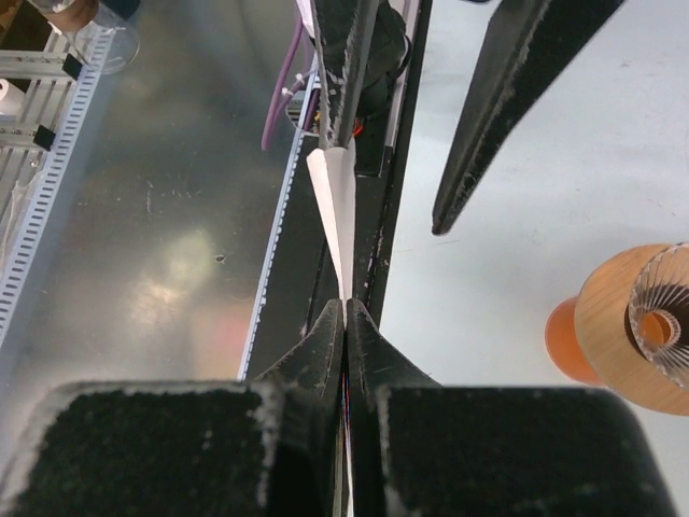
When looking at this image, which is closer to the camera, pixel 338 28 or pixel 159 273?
pixel 338 28

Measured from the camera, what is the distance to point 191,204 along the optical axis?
54.9 cm

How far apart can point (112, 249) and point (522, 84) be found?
57.5 cm

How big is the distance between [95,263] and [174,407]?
611 millimetres

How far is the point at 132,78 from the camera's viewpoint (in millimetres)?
627

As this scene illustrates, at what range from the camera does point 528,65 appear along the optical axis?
0.323 feet

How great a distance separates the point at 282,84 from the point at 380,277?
0.952 feet

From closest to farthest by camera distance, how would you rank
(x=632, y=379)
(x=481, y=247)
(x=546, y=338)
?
1. (x=632, y=379)
2. (x=546, y=338)
3. (x=481, y=247)

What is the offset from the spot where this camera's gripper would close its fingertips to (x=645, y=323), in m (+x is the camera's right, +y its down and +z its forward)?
(0.219, 0.029, 0.157)

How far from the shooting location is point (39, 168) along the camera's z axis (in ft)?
2.013

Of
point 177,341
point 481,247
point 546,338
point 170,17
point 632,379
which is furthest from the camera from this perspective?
point 170,17

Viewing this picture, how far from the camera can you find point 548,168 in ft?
1.574

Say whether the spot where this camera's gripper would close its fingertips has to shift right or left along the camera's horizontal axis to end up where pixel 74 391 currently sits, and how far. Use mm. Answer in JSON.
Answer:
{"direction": "left", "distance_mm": 21}

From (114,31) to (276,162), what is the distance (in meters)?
0.380

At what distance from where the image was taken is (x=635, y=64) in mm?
494

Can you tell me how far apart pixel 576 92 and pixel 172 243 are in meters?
0.531

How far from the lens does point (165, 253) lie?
53.6 cm

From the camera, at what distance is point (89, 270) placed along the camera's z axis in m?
0.550

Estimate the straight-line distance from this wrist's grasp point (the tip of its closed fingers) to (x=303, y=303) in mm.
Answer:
342

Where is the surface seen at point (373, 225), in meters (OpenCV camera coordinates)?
(0.028, -0.042, 0.497)

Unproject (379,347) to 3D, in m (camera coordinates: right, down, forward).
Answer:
(0.007, 0.020, 0.098)

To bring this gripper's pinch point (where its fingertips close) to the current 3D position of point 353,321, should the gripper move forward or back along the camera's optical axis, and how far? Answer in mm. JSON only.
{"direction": "back", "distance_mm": 31}

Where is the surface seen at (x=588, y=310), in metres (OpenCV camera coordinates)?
(0.173, 0.036, 0.303)

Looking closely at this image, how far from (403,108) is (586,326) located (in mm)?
352

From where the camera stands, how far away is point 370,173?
511 mm

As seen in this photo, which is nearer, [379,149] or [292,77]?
[379,149]

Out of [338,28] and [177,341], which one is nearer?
[338,28]
